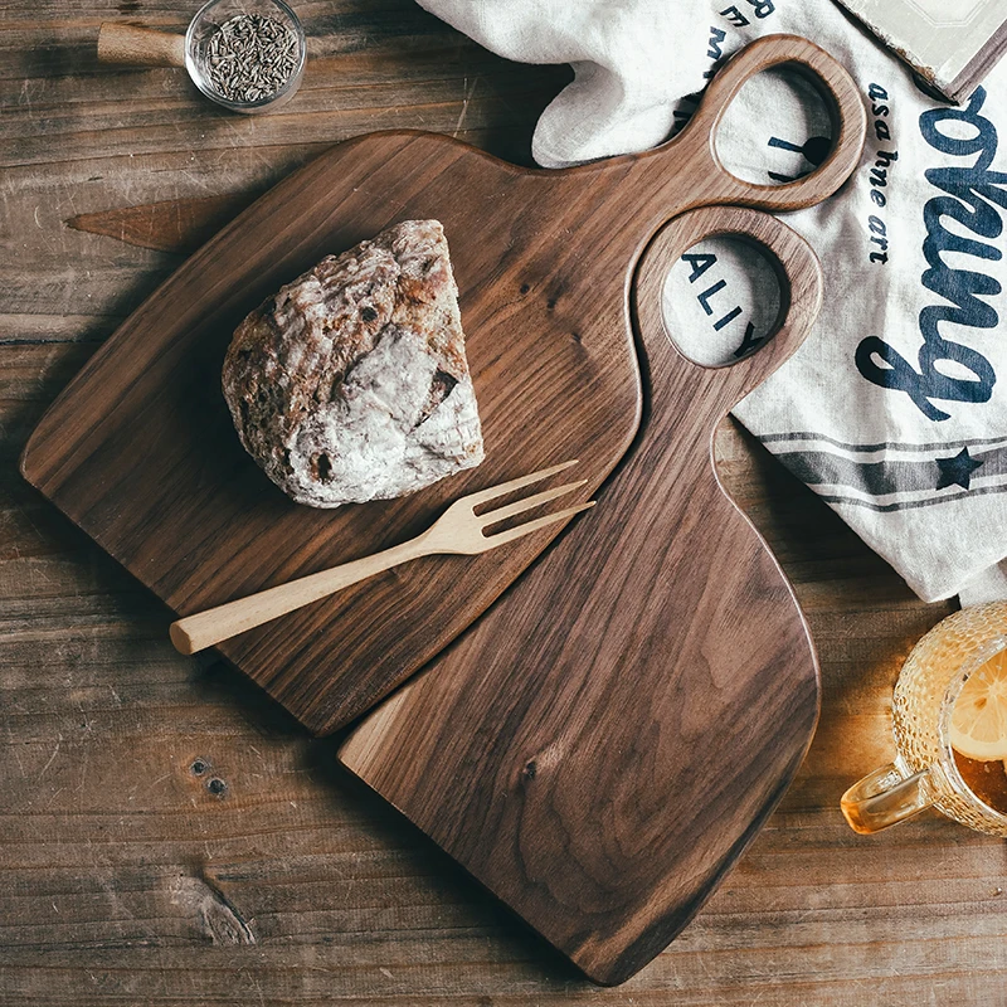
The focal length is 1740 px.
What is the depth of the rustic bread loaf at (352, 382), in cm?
72.6
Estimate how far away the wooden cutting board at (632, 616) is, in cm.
76.9
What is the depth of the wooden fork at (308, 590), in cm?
75.7
